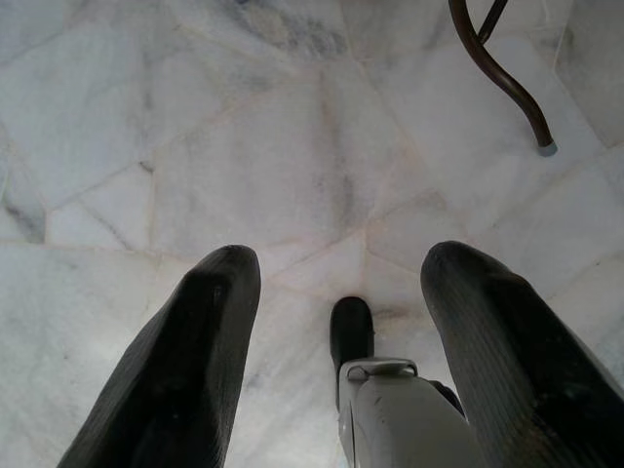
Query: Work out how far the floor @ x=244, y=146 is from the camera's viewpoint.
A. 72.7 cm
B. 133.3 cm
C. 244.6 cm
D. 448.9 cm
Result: A. 72.7 cm
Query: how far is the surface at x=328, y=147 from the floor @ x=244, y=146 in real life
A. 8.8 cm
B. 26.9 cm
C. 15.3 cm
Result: C. 15.3 cm
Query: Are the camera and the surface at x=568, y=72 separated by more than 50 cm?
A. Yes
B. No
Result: A. Yes
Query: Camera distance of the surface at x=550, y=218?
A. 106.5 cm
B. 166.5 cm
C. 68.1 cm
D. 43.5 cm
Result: C. 68.1 cm
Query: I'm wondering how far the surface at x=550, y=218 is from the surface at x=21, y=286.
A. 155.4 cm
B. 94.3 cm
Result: B. 94.3 cm
